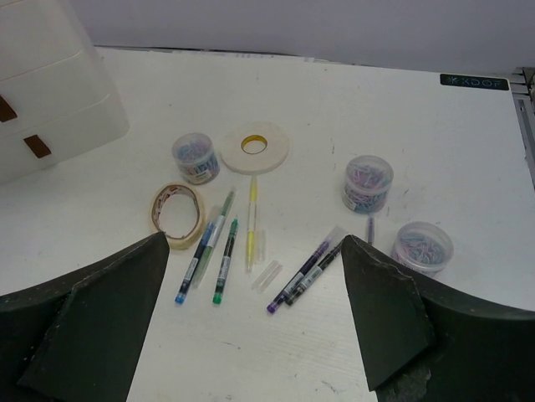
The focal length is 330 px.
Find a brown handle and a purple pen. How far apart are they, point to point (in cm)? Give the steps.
Brown handle: at (8, 113), depth ≈ 45.9 cm
Purple pen: at (337, 234), depth ≈ 42.6 cm
Difference in the image plane ≈ 48.7 cm
Depth difference = 45.9 - 42.6 = 3.3 cm
Distance = sqrt(difference in the image plane^2 + depth difference^2) = sqrt(48.7^2 + 3.3^2) = 48.8 cm
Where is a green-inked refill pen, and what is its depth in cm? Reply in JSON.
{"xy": [226, 263], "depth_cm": 41.2}
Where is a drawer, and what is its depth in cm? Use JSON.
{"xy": [71, 136], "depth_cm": 53.0}
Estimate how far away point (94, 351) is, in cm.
8.8
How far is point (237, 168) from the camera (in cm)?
50.0
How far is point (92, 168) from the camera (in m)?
0.538
